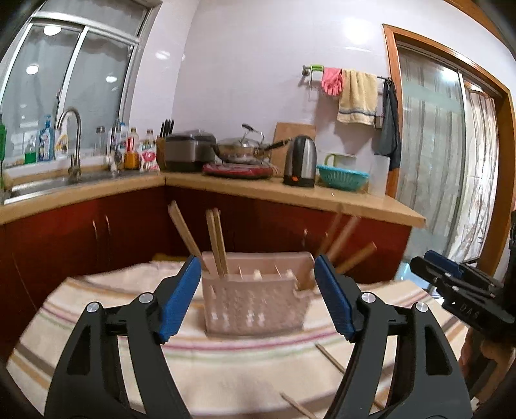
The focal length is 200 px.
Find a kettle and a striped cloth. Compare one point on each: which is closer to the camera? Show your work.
Kettle: pixel (300, 161), depth ≈ 80.7 cm
Striped cloth: pixel (226, 371), depth ≈ 22.4 cm
Depths: 22.4 < 80.7
Closer to the camera: striped cloth
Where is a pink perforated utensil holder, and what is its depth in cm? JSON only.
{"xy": [255, 300], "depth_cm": 27.1}
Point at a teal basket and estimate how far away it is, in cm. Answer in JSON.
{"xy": [342, 176], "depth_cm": 87.7}
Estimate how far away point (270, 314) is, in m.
0.29
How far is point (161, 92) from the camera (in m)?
1.30
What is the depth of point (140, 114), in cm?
117.3
